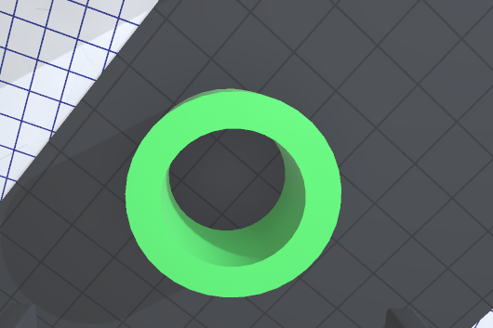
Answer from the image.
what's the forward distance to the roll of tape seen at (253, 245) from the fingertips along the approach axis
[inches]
4.2 in forward.

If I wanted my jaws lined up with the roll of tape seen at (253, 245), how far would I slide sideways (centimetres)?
Just about 2.7 cm to the right.

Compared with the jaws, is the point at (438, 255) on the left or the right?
Pretty sure it's right.

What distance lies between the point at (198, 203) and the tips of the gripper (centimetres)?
13.7 cm from the fingertips.

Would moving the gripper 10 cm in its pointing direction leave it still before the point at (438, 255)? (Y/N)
Y

